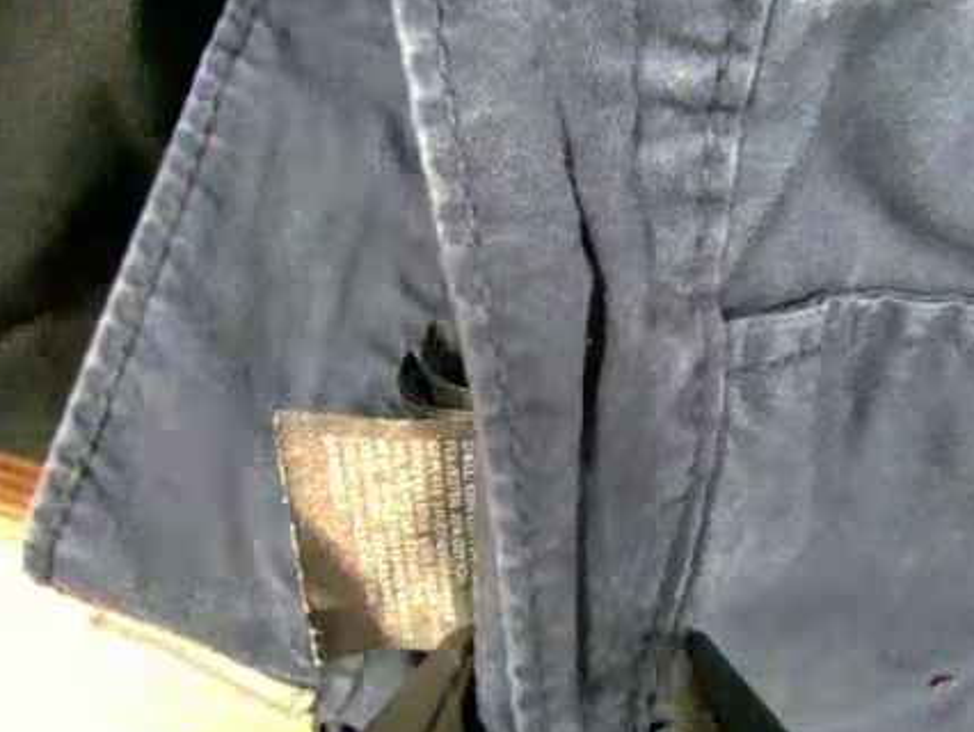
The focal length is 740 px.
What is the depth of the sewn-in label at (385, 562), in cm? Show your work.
True span: about 4.2 cm
Opposite edges: (373, 418), (392, 646)
Apparent span = sqrt((392 - 373)^2 + (646 - 418)^2) = 229 px
Depth = focal length * true span / apparent span = 740 * 4.2 / 229 = 13.6 cm
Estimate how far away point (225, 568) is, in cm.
12.6
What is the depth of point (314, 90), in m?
0.11
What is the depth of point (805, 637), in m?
0.15
